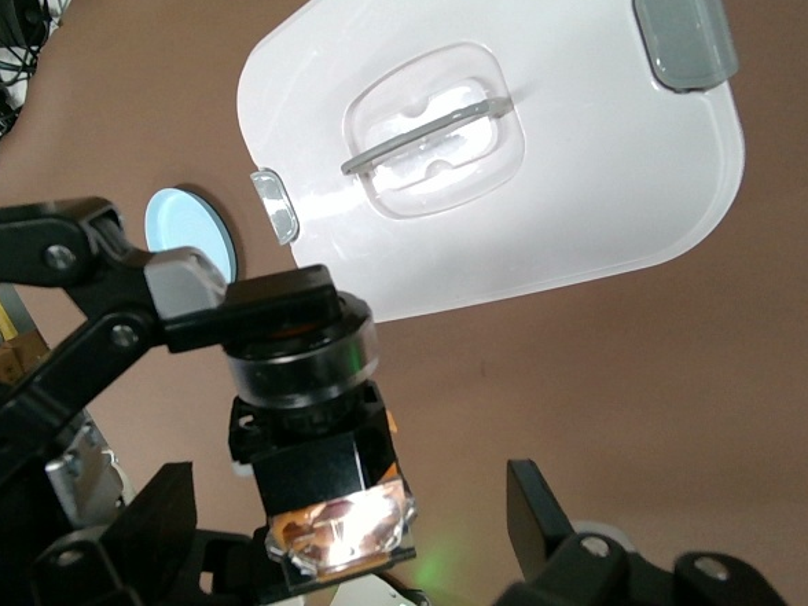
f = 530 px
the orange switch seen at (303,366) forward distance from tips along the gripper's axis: 1.9 centimetres.
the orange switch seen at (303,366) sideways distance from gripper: 1.7 centimetres to the left.
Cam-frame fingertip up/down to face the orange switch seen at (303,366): Up.
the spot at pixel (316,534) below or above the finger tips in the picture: Below.
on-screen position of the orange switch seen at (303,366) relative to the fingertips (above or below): Above.
